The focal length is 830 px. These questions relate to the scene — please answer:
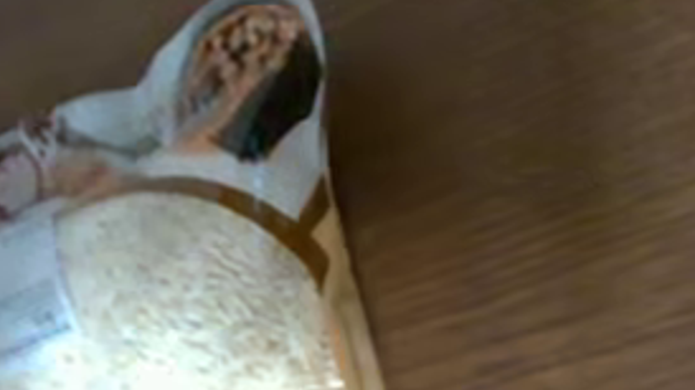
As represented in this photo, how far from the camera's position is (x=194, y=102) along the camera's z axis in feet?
0.627

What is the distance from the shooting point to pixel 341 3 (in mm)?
203

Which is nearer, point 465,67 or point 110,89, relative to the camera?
point 465,67

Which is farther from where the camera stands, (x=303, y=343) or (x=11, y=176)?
(x=11, y=176)

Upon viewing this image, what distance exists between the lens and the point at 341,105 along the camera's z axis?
20.1 centimetres

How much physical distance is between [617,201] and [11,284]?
14.2 cm

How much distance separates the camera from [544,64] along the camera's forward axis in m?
0.179

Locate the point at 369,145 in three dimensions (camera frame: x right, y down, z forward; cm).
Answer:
(0.6, -1.1, 19.6)

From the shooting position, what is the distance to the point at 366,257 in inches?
7.64

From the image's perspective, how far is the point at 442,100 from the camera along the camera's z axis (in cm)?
18.9

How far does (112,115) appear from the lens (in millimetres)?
222

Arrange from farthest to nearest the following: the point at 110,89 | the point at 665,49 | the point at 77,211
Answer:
the point at 110,89 > the point at 77,211 > the point at 665,49

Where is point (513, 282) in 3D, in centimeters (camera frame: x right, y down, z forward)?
(3.7, 1.9, 17.7)

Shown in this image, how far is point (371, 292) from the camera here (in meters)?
0.193

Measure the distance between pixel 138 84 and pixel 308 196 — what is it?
0.069 m

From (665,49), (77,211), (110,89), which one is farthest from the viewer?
(110,89)

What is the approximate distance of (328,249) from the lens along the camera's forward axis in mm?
181

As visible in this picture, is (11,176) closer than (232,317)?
No

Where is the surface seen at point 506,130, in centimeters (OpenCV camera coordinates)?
(3.5, -1.4, 18.1)

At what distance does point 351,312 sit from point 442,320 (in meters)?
0.021

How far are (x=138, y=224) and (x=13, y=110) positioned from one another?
83mm

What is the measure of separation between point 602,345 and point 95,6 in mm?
160
